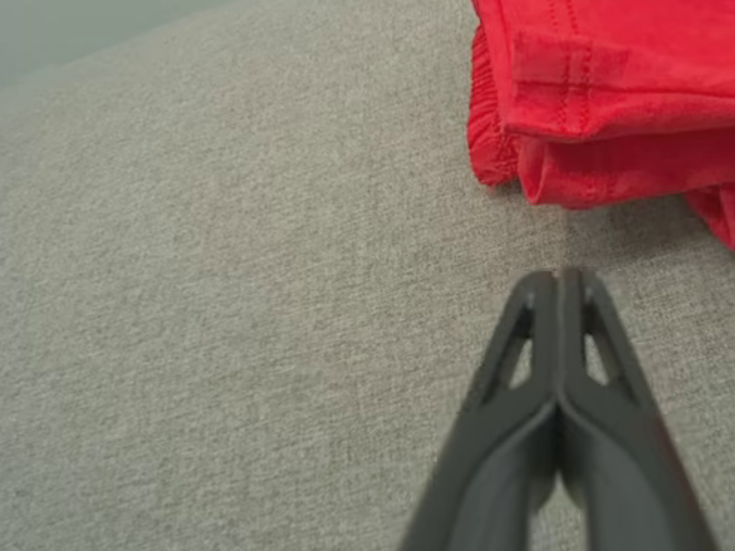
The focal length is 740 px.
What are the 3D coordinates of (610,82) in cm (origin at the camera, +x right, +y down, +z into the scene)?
(5.2, -4.2, 15.0)

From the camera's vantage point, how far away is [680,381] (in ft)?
0.558

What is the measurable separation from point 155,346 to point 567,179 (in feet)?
0.493

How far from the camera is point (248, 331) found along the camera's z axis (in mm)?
241

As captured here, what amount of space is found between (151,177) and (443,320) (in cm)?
16.5

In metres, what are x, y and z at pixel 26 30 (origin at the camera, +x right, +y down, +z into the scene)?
(-0.328, -0.242, 0.787)

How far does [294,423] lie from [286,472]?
0.014 meters

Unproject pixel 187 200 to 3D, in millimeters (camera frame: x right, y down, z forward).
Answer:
(-66, -29, 299)

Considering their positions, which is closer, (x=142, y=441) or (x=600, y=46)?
(x=600, y=46)

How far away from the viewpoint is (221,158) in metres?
0.307

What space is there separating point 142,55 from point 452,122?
235 millimetres

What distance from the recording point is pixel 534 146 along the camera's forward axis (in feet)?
0.544

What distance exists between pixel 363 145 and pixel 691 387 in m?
0.151

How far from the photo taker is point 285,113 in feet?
1.015

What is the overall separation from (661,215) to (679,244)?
0.039ft

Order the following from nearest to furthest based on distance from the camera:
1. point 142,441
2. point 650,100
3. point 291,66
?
1. point 650,100
2. point 142,441
3. point 291,66

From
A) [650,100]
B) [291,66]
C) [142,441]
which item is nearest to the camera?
[650,100]

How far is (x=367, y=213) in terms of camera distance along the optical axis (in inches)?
9.77

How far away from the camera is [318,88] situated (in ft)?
1.022

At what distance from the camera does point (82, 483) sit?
236 millimetres

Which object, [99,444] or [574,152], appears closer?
[574,152]

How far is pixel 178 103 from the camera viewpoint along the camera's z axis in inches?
14.19

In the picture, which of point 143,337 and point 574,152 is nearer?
point 574,152
